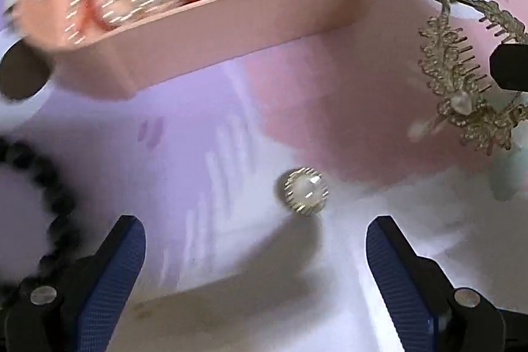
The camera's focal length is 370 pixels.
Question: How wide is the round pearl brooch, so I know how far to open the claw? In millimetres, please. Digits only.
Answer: 21

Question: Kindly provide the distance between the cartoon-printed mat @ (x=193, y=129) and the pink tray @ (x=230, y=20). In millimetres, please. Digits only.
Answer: 50

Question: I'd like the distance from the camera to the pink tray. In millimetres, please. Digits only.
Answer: 143

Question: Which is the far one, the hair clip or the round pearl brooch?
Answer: round pearl brooch

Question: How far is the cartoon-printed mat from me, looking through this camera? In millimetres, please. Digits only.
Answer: 162

